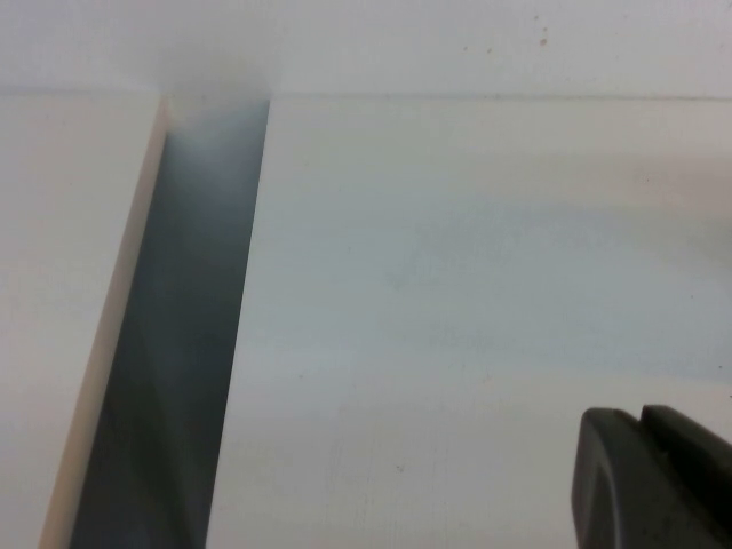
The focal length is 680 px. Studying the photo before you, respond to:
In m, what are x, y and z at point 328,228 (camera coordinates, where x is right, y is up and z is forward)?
(-0.026, 0.033, 0.462)

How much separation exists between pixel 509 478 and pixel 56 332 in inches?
10.59

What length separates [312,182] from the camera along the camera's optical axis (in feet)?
1.631

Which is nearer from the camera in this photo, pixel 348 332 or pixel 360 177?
pixel 348 332

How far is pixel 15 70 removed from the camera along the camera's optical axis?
22.17 inches

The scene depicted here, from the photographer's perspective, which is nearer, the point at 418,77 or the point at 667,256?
the point at 667,256

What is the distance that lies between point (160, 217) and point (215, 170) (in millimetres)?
80

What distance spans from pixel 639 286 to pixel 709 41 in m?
0.247

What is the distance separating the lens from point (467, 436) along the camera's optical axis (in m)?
0.356

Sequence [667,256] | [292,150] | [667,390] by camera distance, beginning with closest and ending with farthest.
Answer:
[667,390] → [667,256] → [292,150]

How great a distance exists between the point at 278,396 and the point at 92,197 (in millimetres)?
227

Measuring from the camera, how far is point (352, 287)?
0.425 meters

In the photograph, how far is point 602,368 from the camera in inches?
14.95

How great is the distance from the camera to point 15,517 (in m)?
0.325

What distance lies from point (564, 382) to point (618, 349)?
0.039 m

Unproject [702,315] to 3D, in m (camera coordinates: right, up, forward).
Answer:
(0.197, -0.022, 0.405)

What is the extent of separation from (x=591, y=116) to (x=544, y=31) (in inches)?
3.08

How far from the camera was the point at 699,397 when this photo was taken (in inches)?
14.47

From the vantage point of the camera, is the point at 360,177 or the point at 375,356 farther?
the point at 360,177

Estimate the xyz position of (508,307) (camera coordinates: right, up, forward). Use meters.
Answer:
(0.085, -0.018, 0.413)

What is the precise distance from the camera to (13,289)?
42.8cm

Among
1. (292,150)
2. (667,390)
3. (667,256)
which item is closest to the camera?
(667,390)

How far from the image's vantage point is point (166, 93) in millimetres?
578
